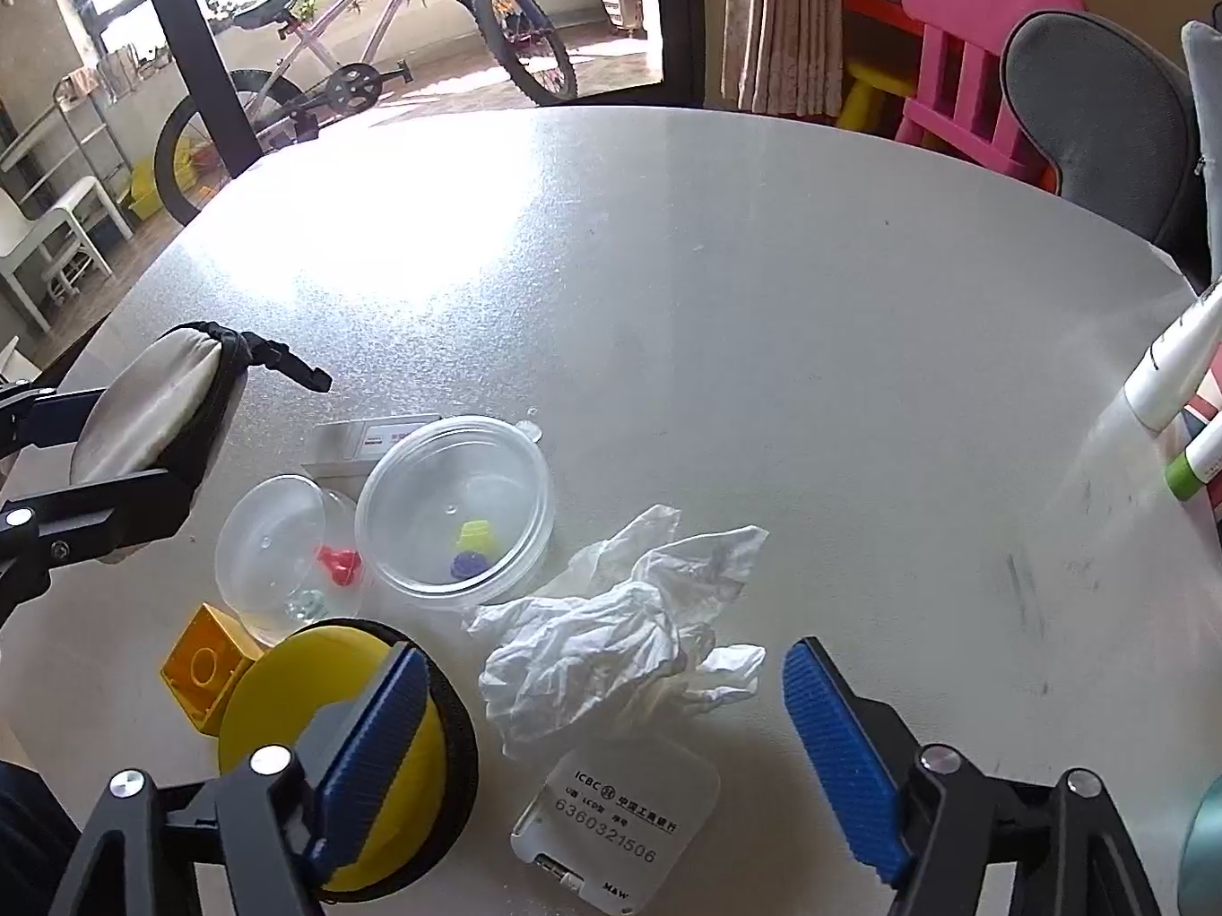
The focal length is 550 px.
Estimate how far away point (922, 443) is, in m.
0.171
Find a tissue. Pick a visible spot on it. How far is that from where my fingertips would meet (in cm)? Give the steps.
Where the fingertips would meet: pixel (607, 660), depth ≈ 12.9 cm
Tissue: pixel (614, 640), depth ≈ 11.4 cm
Forward = object depth - fingertip depth = 11.4 - 12.9 = -1.5 cm
Right of the fingertips ≈ 0.1 cm
Down from the fingertips ≈ -0.9 cm
Straight-line distance = √(forward² + right² + down²) = √((-1.5)² + 0.1² + (-0.9)²) = 1.8 cm
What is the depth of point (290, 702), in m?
0.122
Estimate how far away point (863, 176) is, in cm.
26.1
